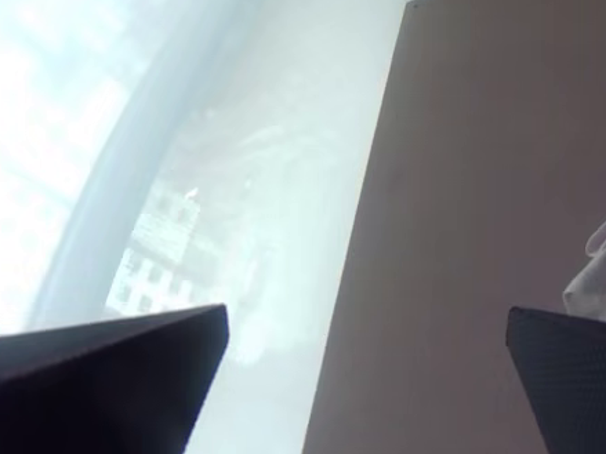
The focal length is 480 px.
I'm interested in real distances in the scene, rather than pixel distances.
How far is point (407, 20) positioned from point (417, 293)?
391 mm

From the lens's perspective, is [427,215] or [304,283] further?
[304,283]

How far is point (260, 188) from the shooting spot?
0.561 metres

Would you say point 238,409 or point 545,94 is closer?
point 545,94

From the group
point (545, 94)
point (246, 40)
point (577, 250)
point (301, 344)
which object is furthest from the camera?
point (246, 40)

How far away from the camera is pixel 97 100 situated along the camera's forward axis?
42.2 cm

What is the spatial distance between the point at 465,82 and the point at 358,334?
10.82 inches

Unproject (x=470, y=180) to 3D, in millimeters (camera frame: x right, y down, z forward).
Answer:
(145, -40, 396)

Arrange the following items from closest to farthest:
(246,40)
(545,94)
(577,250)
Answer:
(577,250) < (545,94) < (246,40)

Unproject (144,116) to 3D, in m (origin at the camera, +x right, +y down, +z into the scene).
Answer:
(-0.165, -0.110, 0.460)

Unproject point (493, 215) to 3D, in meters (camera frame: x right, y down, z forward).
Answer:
(0.153, -0.008, 0.364)

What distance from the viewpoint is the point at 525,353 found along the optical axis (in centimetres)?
9.9

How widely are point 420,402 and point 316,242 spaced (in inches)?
9.54

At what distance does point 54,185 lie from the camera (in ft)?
1.278

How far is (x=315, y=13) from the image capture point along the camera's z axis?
662mm

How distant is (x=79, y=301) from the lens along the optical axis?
0.399 m

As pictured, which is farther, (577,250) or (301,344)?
(301,344)

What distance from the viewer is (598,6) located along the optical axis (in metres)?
0.373

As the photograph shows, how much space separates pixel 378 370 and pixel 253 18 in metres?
0.456

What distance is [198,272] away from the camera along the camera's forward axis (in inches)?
19.37

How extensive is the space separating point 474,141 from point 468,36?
6.19 inches

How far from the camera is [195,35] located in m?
0.511

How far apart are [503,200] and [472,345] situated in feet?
0.400
